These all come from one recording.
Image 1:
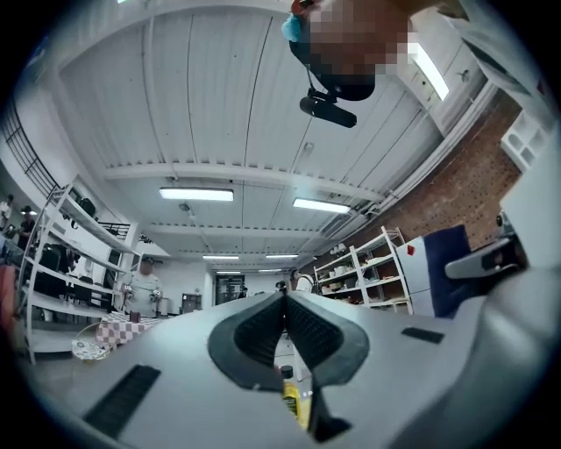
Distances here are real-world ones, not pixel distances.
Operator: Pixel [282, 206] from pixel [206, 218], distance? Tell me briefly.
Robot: ~187 cm
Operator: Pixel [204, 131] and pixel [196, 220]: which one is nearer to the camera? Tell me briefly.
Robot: It looks like pixel [204, 131] is nearer.
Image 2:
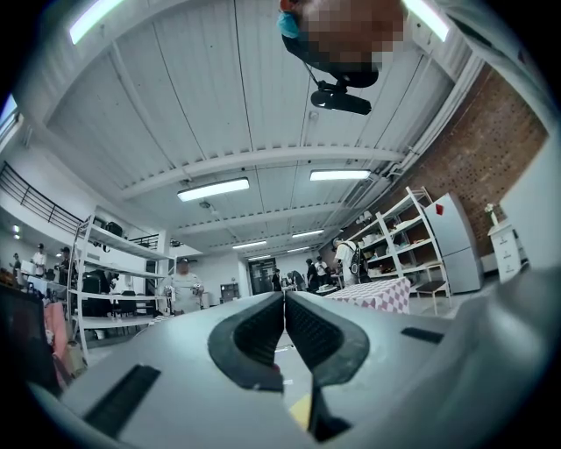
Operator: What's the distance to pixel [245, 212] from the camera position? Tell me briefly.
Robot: About 345 cm from the camera.
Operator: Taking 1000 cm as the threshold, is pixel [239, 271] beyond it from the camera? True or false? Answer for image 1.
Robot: False
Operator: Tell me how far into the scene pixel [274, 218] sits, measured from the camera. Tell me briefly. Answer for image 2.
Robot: About 373 cm from the camera.
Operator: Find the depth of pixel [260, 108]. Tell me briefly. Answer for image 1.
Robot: 120 cm, roughly.
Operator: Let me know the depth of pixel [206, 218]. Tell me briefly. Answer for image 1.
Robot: Close to 294 cm.
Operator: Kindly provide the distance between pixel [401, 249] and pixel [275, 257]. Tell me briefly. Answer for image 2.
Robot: That's roughly 480 cm.
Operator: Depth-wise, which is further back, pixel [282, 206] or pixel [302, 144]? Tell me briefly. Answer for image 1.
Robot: Pixel [282, 206] is more distant.
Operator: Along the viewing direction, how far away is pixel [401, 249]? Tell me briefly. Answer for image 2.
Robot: It's about 227 cm away.
